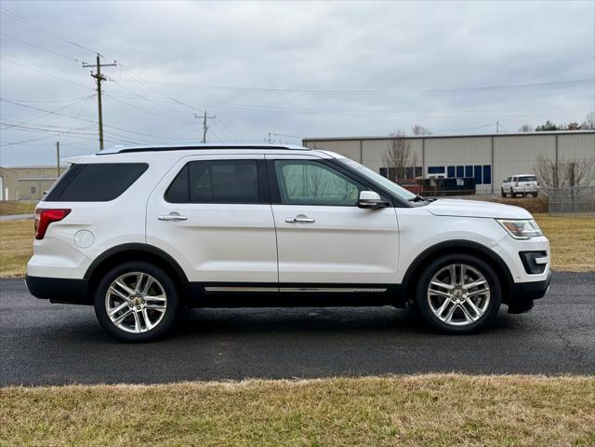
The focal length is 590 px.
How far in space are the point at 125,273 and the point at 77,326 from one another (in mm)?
1367

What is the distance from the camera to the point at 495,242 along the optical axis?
563 centimetres

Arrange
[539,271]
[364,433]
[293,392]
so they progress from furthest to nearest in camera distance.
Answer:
[539,271], [293,392], [364,433]

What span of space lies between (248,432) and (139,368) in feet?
6.01

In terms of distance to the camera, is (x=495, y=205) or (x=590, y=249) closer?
(x=495, y=205)

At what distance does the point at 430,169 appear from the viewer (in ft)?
203

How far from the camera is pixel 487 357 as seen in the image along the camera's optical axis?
5105mm

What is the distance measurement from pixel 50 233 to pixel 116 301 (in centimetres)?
91

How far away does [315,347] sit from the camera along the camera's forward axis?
18.1 ft

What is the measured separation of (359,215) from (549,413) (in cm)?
255

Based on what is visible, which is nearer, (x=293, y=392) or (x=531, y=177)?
(x=293, y=392)

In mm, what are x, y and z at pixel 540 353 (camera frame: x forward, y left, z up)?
(5230, -2151, -1147)

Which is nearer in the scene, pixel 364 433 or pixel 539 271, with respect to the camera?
pixel 364 433

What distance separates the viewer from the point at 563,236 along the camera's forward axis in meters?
16.7

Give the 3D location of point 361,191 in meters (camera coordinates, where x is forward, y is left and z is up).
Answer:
(5.73, -0.62, 0.31)

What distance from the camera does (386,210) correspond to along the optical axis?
5664mm

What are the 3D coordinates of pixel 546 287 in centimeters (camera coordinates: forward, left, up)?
(577, -243, -62)

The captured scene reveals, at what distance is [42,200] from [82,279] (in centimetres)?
92

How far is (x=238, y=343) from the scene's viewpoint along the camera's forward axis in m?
5.77

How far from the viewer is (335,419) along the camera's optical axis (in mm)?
3596

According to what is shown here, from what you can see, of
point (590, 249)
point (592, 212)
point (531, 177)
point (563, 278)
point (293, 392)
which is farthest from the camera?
point (531, 177)

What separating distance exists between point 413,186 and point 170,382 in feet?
139

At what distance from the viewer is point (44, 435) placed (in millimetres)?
3459
